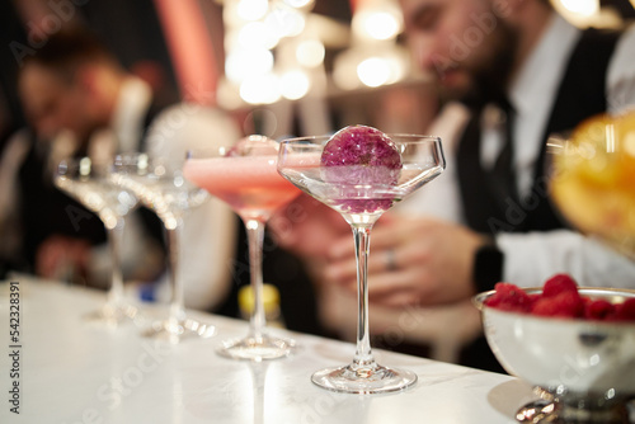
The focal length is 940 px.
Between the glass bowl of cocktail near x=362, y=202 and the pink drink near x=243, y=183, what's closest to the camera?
the glass bowl of cocktail
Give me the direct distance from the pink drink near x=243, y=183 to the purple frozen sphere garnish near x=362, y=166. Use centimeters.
~15.9 cm
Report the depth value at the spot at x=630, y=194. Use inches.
~27.4 in
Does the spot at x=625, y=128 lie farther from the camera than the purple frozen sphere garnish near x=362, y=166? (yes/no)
yes
